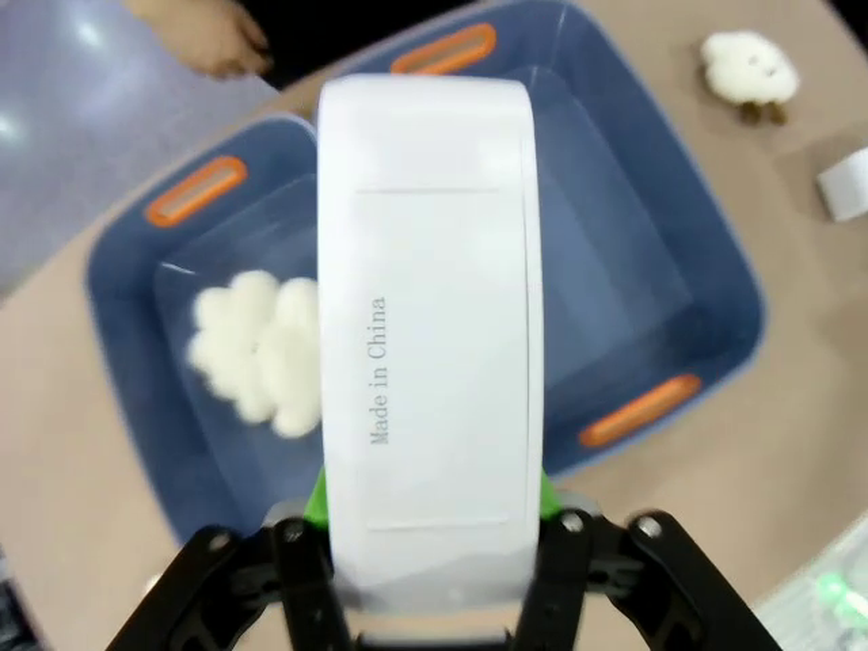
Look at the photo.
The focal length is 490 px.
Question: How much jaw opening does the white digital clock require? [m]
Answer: Somewhere near 0.048 m.

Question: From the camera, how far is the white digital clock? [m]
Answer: Somewhere near 0.104 m.

